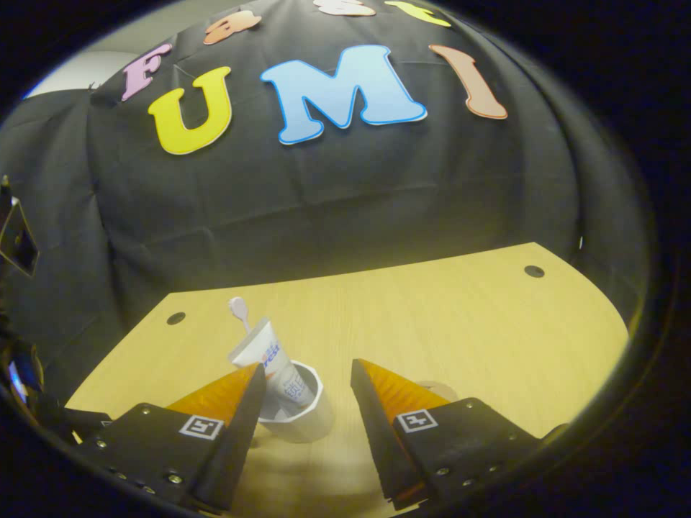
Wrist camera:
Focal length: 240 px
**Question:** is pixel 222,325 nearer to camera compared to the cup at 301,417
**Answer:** no

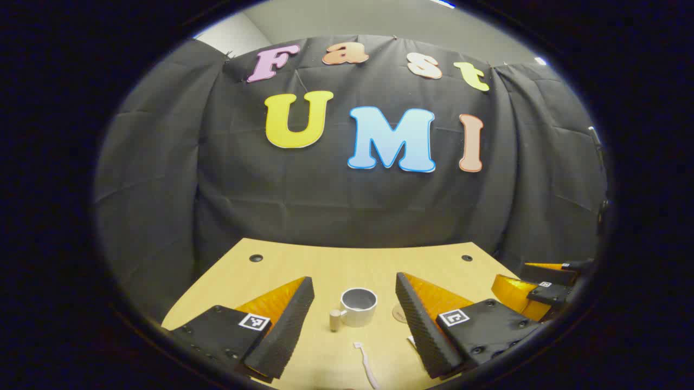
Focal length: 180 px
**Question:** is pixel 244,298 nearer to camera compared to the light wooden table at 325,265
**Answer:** yes

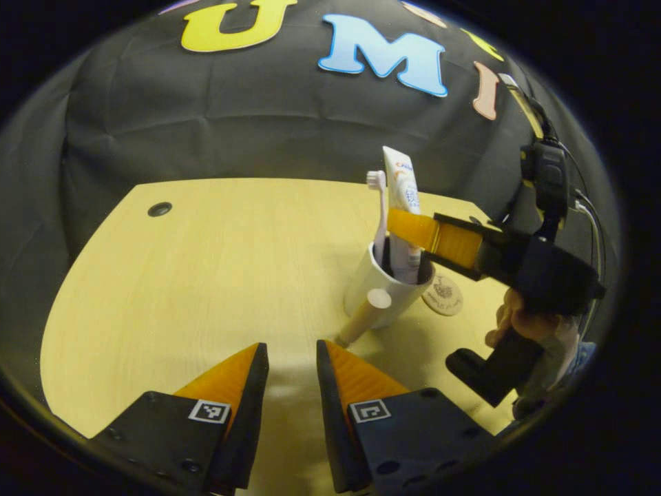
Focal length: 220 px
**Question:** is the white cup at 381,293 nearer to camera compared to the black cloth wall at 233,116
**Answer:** yes

